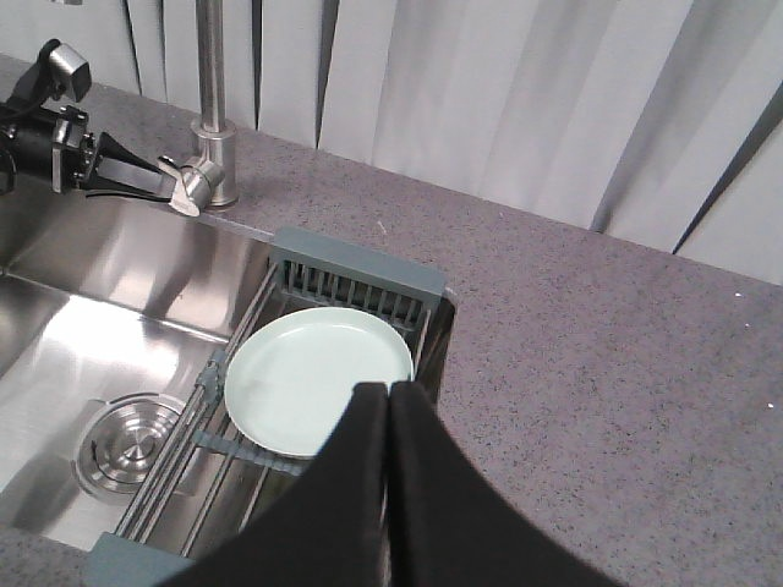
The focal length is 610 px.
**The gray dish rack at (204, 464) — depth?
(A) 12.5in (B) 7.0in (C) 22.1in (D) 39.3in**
(C) 22.1in

